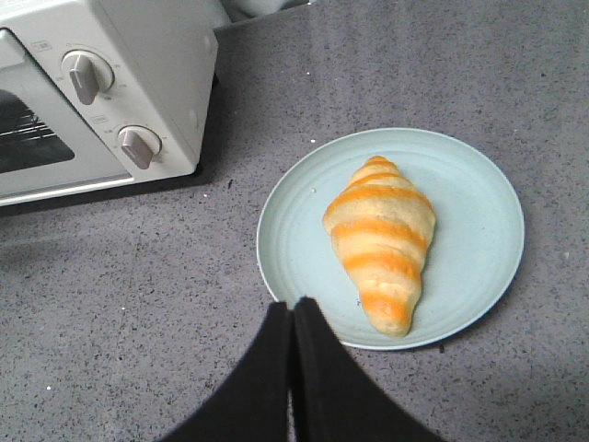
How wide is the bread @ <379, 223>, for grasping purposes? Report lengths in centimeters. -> 7
